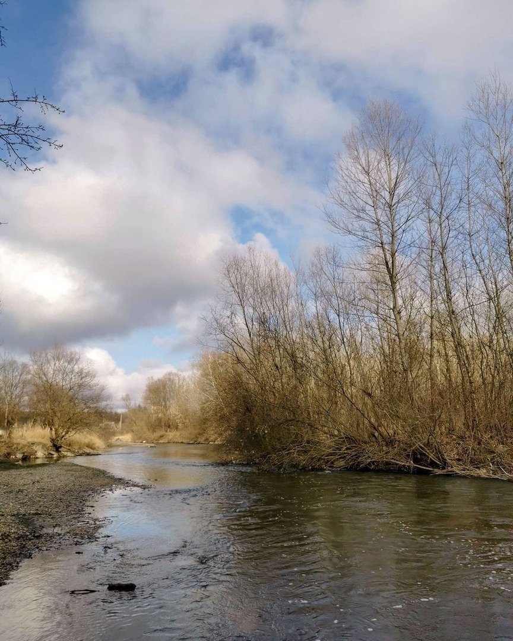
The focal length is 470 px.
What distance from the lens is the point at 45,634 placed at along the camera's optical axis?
4934 millimetres

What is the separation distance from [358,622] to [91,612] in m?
3.05

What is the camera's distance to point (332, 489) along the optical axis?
14.6 metres

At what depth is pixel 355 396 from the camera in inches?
836

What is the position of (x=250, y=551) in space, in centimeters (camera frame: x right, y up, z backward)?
(-11, -396, -802)

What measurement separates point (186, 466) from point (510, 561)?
68.4 feet

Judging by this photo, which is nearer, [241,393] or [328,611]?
[328,611]

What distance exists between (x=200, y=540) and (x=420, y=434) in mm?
11472

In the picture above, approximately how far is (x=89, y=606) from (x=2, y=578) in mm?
1991

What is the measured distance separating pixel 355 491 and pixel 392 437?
18.2 feet

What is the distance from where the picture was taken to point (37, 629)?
5051 millimetres

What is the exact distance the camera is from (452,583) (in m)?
6.10

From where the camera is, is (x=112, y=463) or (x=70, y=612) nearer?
(x=70, y=612)

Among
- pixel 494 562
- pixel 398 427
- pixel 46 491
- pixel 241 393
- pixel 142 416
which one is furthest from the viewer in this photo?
pixel 142 416

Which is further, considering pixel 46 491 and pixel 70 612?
pixel 46 491

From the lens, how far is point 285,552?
25.7 feet

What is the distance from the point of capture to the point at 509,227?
54.9ft

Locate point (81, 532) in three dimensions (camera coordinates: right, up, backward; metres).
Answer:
(-3.67, -4.43, -9.80)

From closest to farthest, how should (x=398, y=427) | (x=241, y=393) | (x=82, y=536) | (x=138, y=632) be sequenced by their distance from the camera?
(x=138, y=632) < (x=82, y=536) < (x=398, y=427) < (x=241, y=393)

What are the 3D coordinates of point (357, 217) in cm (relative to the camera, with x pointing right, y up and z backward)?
(432, 442, -2011)

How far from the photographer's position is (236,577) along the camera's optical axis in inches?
263

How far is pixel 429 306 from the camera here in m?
19.4

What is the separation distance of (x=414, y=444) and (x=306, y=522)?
9311 millimetres
